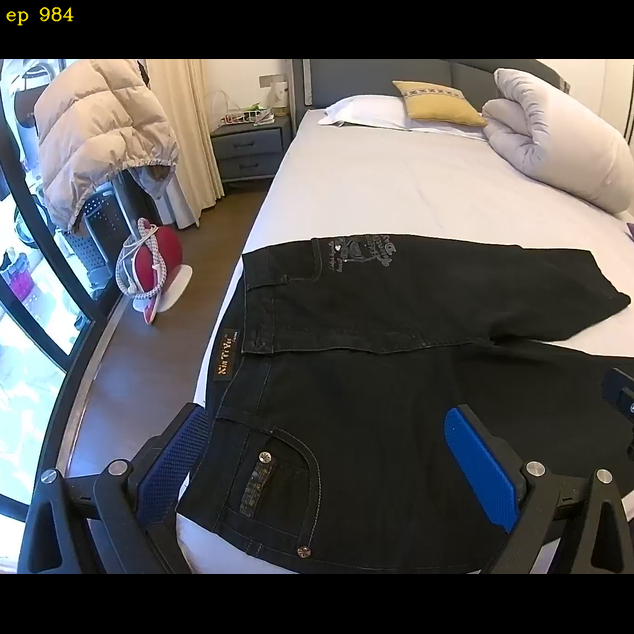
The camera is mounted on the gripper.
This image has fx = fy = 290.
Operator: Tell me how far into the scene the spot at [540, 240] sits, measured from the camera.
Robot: About 48.3 cm.
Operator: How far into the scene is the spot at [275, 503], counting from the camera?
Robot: About 21.0 cm.
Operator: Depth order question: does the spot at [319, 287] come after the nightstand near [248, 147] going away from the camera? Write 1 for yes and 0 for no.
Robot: 0
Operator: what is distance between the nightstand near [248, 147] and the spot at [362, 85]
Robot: About 78.9 cm.
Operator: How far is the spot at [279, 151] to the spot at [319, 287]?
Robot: About 145.4 cm.
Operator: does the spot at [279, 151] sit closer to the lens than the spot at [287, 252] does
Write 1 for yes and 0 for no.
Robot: 0
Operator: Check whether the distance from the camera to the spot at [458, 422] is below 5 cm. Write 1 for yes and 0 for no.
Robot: 0
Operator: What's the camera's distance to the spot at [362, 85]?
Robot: About 130.2 cm.
